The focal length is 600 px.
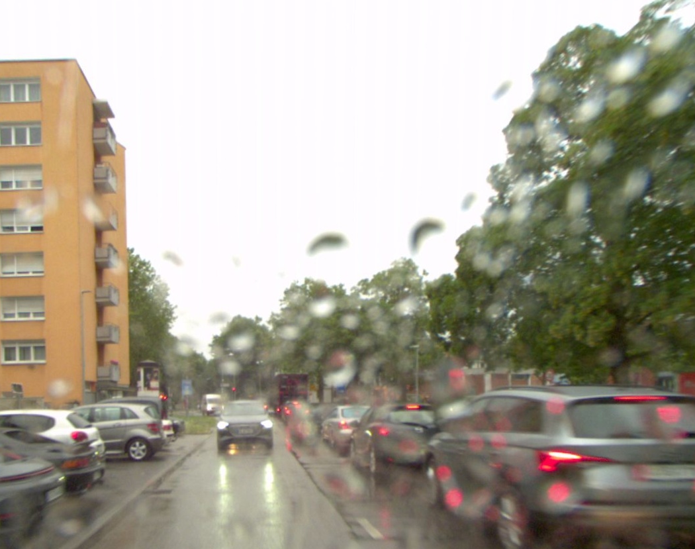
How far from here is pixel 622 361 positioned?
76.7 ft

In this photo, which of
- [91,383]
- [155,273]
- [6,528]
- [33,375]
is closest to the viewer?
[6,528]

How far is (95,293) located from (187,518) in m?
35.0

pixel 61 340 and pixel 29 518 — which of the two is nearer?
pixel 29 518

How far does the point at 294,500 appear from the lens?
30.9ft

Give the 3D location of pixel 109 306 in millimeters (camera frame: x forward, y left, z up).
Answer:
(42381, 17518, -2073)

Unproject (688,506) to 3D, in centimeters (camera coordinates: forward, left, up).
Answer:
(483, -254, -178)

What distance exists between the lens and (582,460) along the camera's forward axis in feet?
16.2

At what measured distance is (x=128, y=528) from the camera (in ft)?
23.8

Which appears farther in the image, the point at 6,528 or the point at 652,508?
the point at 6,528

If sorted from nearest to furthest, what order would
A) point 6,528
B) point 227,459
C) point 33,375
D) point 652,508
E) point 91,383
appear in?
point 652,508 → point 6,528 → point 227,459 → point 33,375 → point 91,383

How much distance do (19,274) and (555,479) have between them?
127ft

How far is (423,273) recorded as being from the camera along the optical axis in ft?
177

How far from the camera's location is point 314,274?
72845 millimetres

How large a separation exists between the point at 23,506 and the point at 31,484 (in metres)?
0.35

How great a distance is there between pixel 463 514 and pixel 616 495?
2.19 m

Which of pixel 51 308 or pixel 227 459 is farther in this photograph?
pixel 51 308

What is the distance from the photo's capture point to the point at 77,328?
35.9 m

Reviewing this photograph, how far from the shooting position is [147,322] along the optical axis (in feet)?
194

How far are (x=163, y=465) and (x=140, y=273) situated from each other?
1932 inches

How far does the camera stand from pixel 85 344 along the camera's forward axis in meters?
35.5

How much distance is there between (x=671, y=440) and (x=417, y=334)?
160ft

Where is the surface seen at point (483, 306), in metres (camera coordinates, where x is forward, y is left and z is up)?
(20.46, -4.12, -1.15)
